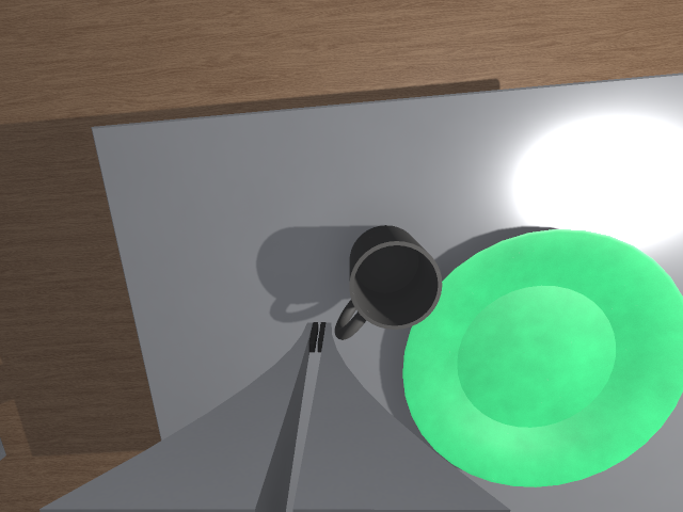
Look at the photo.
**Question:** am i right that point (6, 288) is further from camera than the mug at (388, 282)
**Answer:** Yes

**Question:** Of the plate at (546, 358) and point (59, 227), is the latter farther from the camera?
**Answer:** Yes

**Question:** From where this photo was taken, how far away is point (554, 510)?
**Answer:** I'd say 398 millimeters.

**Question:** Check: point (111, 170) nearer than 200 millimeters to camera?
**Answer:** No

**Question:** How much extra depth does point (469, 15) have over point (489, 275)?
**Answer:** About 679 millimeters.

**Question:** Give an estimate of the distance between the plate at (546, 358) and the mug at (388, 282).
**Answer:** Estimated: 174 millimeters.

